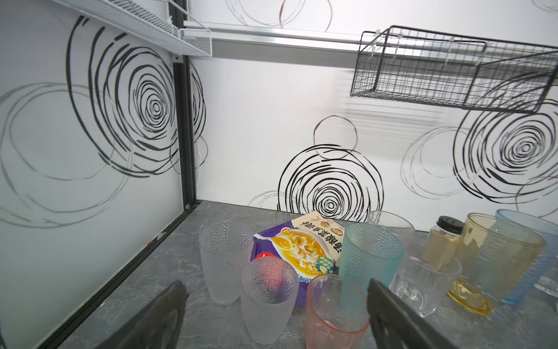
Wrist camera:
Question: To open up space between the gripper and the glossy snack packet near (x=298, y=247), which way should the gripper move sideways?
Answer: Left.

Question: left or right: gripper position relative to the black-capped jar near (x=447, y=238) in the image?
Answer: Left.

